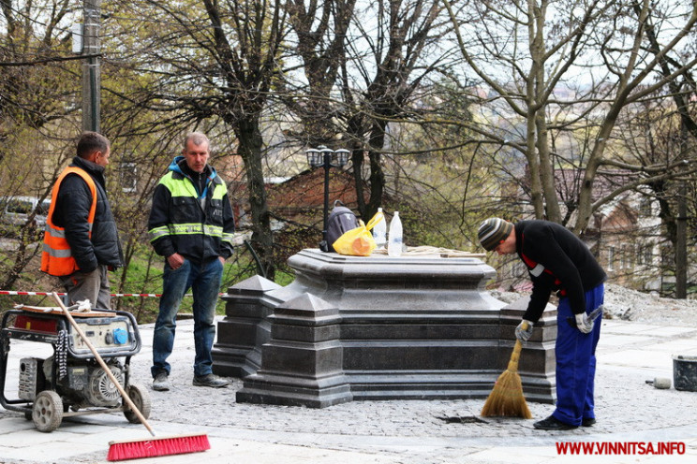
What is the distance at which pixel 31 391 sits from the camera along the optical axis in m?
5.67

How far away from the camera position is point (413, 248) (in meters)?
8.17

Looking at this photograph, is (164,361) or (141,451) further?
(164,361)

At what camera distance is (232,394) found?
22.8 feet

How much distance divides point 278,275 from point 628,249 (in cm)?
906

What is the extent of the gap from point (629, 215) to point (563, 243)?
726 inches

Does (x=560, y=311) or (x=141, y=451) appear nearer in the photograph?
(x=141, y=451)

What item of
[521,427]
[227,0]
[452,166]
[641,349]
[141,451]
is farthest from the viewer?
[452,166]

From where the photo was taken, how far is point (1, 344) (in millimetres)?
5840

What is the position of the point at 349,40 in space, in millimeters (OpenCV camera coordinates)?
(27, -3717, 18047)

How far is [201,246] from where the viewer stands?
708cm

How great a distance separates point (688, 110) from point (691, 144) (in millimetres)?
743

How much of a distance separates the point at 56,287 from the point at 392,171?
7.56m

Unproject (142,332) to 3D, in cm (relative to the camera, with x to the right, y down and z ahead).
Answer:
(-246, 121, 1114)

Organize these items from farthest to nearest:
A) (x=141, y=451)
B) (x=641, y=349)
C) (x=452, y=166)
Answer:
(x=452, y=166)
(x=641, y=349)
(x=141, y=451)

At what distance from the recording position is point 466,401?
682 centimetres

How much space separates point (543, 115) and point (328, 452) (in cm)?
1214

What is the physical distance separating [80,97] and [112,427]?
12461mm

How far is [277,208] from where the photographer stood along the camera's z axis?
65.9 feet

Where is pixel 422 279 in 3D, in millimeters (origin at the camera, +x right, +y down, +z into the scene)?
(563, 358, 7031)

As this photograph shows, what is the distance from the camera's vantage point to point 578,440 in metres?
5.47

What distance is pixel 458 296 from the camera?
712 centimetres

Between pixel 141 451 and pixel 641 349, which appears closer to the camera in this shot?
pixel 141 451
